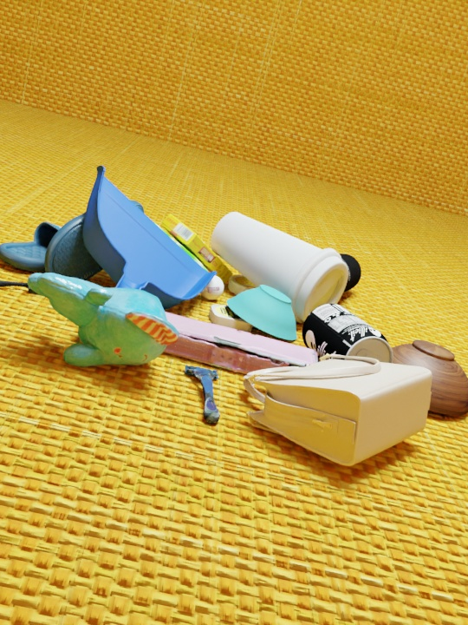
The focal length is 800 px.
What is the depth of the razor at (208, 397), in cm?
93.0
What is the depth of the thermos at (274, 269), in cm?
132.1
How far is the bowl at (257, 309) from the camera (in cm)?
121.3
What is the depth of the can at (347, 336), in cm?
110.2
